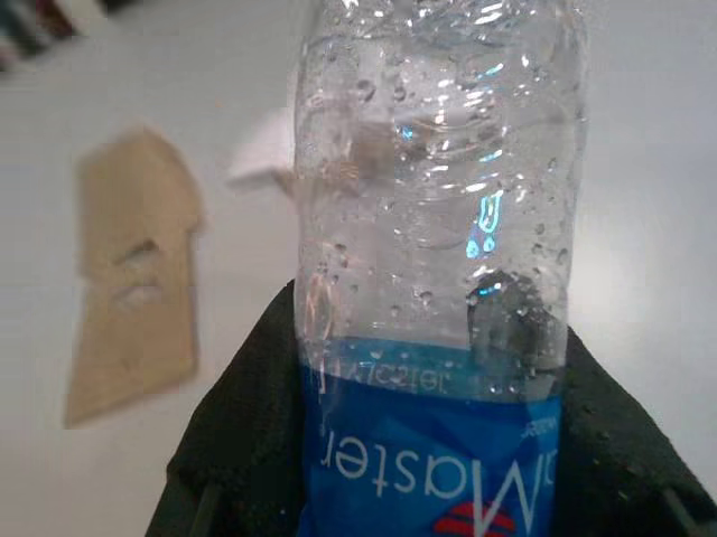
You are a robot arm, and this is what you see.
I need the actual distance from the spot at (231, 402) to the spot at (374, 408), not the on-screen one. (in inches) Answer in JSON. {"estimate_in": 0.8}
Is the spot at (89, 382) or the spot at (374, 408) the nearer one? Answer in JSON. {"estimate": "spot at (374, 408)"}
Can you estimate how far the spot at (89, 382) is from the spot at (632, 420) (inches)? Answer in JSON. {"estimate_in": 7.8}
